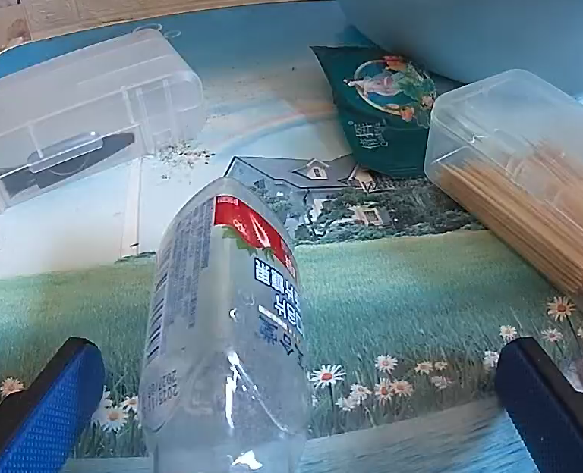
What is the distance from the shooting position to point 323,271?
138 millimetres

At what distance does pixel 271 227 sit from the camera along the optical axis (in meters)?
0.108

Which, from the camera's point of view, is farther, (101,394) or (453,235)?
(453,235)

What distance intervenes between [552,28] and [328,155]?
110mm

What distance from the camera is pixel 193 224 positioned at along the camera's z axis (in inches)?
3.99

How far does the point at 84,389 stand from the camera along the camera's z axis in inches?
3.83

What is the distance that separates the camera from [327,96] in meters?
0.204

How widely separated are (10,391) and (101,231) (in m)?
0.063

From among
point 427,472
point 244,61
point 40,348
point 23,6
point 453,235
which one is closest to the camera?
point 427,472

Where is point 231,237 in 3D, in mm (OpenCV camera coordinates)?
(-12, 0, 97)

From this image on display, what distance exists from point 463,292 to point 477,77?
115 mm

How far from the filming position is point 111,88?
0.507 feet

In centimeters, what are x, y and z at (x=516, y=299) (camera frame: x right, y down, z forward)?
(6.8, 2.0, 12.8)

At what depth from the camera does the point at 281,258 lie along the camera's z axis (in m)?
0.103

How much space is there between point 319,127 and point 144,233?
8.3cm

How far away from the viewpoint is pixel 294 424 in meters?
0.085

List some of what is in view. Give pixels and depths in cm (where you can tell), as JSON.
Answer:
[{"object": "clear bottle", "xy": [224, 348]}, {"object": "toothpick box", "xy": [554, 181], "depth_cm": 11.8}]

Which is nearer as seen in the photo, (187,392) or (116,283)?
(187,392)
